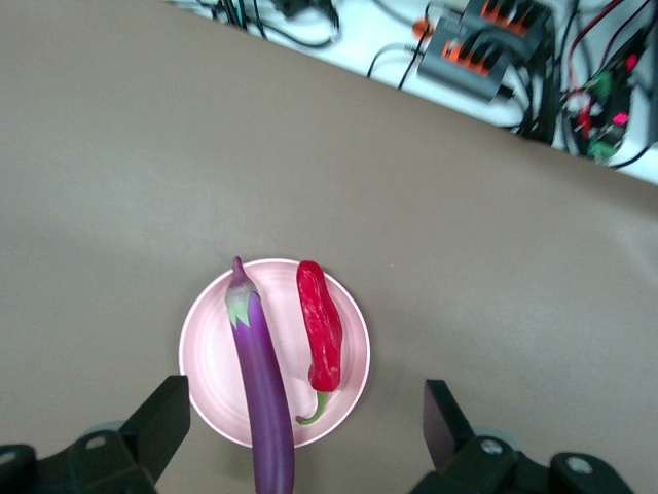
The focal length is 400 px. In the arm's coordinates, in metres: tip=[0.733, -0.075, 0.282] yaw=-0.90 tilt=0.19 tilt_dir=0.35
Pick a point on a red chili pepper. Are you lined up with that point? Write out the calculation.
Red chili pepper: at (323, 324)
Spot straight below the gripper: (309, 335)
Offset right in the image ≈ 0.014 m
Offset up in the image ≈ 0.010 m
Image right, in the arm's axes = (cos(yaw), sin(yaw)) = (cos(-0.90), sin(-0.90)) = (0.622, -0.783)
Image up, in the arm's axes = (-sin(yaw), cos(yaw)) = (0.783, 0.622)
Move = offset right * image right + offset up * image up = 0.014 * (0.622, -0.783) + 0.010 * (0.783, 0.622) = (0.017, -0.005) m
New position = tip + move = (0.733, -0.075) + (0.017, -0.005) = (0.750, -0.080) m
Distance to move = sqrt(0.017^2 + (-0.005)^2) = 0.018 m
Lined up (within 0.02 m)? 0.018 < 0.02, so yes
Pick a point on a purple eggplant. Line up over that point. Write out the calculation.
Purple eggplant: at (270, 421)
Spot straight below the gripper: (309, 335)
Offset right in the image ≈ -0.037 m
Offset up in the image ≈ -0.080 m
Image right, in the arm's axes = (cos(yaw), sin(yaw)) = (cos(-0.90), sin(-0.90)) = (0.622, -0.783)
Image up, in the arm's axes = (-sin(yaw), cos(yaw)) = (0.783, 0.622)
Move = offset right * image right + offset up * image up = -0.037 * (0.622, -0.783) + (-0.080) * (0.783, 0.622) = (-0.086, -0.021) m
New position = tip + move = (0.733, -0.075) + (-0.086, -0.021) = (0.647, -0.096) m
Distance to move = sqrt((-0.086)^2 + (-0.021)^2) = 0.089 m
Already lined up (within 0.02 m)? 0.089 >= 0.02, so no
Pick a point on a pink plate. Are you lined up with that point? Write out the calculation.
Pink plate: at (207, 350)
Spot straight below the gripper: (309, 335)
Offset right in the image ≈ -0.110 m
Offset up in the image ≈ -0.019 m
Image right, in the arm's axes = (cos(yaw), sin(yaw)) = (cos(-0.90), sin(-0.90)) = (0.622, -0.783)
Image up, in the arm's axes = (-sin(yaw), cos(yaw)) = (0.783, 0.622)
Move = offset right * image right + offset up * image up = -0.110 * (0.622, -0.783) + (-0.019) * (0.783, 0.622) = (-0.083, 0.074) m
New position = tip + move = (0.733, -0.075) + (-0.083, 0.074) = (0.650, -0.001) m
Distance to move = sqrt((-0.083)^2 + 0.074^2) = 0.111 m
Lined up (within 0.02 m)? 0.111 >= 0.02, so no
